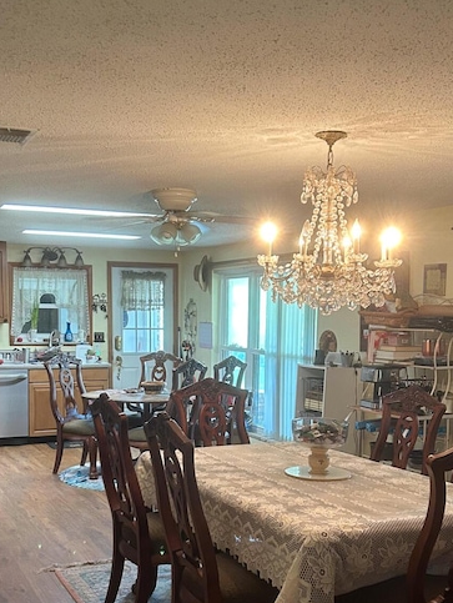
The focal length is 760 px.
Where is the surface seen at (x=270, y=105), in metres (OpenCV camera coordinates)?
(0.16, -0.73, 2.97)

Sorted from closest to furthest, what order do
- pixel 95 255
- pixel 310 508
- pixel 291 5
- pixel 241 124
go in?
pixel 291 5 < pixel 310 508 < pixel 241 124 < pixel 95 255

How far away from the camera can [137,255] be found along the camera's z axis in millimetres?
9143

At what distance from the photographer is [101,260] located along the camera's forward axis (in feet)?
29.5

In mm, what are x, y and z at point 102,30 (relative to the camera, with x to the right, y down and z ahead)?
(-348, -755, 2228)

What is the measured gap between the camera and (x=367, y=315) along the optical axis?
5.48m

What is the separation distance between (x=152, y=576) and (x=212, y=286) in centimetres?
572

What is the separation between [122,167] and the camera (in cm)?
419

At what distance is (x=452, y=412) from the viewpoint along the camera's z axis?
529 cm

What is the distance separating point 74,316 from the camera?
8.86m

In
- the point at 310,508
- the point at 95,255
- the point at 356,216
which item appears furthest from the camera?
the point at 95,255

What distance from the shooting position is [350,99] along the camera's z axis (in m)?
2.88

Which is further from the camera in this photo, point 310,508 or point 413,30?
point 310,508

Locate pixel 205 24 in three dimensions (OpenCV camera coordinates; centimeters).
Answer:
(-6, -75, 218)

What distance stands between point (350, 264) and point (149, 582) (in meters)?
1.70

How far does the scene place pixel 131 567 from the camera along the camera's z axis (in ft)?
13.7

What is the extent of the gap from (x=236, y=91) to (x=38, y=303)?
632 cm

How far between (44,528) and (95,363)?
3.62 metres

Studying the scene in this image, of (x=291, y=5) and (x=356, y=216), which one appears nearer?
(x=291, y=5)

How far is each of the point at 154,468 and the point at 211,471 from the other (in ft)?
1.84

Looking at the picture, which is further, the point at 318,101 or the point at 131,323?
the point at 131,323

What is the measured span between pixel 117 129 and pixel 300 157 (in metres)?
1.02

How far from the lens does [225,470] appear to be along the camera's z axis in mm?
3399
